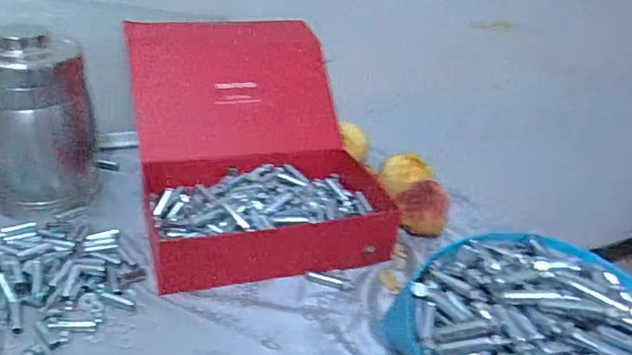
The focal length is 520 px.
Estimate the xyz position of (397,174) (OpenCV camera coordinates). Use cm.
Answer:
(11.2, -0.4, 76.6)

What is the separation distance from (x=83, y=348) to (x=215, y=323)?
13.8cm

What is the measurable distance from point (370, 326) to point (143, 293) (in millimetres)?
254

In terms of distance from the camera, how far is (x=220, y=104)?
739 mm

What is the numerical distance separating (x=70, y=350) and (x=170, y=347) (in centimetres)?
9.9

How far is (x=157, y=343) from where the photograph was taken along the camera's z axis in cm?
51.1

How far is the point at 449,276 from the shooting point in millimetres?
518

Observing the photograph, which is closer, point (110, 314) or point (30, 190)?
point (110, 314)

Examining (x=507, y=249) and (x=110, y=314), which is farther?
(x=507, y=249)

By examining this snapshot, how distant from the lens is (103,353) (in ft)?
1.606

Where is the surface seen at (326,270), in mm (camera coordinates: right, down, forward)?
(10, 117, 654)

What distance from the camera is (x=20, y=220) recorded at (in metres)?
0.637

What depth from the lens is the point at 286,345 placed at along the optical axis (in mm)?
530

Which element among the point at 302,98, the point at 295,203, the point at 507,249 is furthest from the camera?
the point at 302,98

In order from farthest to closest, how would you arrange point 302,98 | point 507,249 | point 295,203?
point 302,98 → point 295,203 → point 507,249

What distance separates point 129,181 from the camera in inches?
29.87

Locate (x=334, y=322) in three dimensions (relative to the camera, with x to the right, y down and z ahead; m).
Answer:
(0.018, 0.157, 0.562)

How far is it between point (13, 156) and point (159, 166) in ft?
0.619

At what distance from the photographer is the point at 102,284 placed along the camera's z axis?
21.90 inches

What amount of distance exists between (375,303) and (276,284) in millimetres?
115

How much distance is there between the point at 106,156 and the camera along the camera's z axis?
804mm

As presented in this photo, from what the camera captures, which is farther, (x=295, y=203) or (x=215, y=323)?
(x=295, y=203)

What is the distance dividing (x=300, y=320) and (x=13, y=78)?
44.7cm
